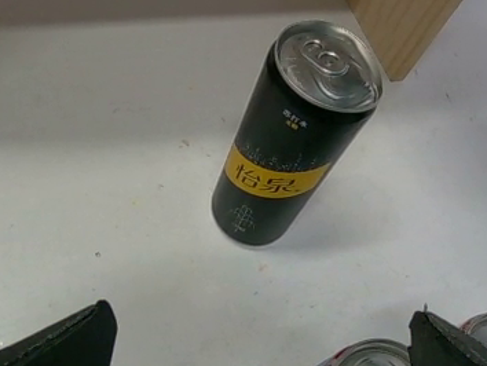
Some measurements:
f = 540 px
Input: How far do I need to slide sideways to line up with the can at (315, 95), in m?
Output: About 0.020 metres right.
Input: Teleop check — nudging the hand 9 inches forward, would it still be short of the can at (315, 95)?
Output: no
